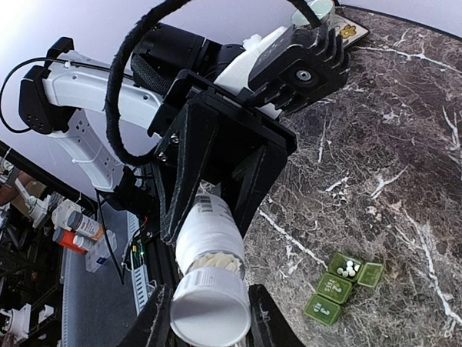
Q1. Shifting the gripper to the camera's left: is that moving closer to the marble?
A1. No

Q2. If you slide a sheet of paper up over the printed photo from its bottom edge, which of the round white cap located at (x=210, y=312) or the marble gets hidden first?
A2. The round white cap

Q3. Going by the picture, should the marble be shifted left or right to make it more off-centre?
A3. Right

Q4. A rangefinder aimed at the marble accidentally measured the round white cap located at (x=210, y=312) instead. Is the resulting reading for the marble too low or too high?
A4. Too low

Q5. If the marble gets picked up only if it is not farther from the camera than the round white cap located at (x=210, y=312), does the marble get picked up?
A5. No

